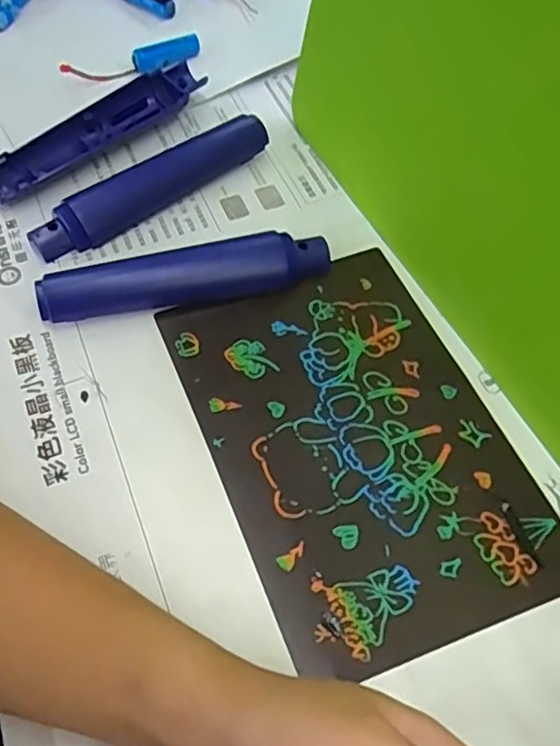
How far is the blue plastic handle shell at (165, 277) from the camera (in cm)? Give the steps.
Endpoints: (36, 303), (330, 252)
Physical size: about 17.1 cm
Size in the image = sqrt((330 - 36)^2 + (303 - 252)^2) = 298 px
Focal length: about 630 px
Depth = focal length * physical size / size in the image = 630 * 17.1 / 298 = 36.2 cm
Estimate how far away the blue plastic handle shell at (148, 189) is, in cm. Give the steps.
Endpoints: (33, 247), (267, 130)
Physical size: about 16.9 cm
Size in the image = sqrt((267 - 33)^2 + (247 - 130)^2) = 262 px
Depth = focal length * physical size / size in the image = 630 * 16.9 / 262 = 40.6 cm
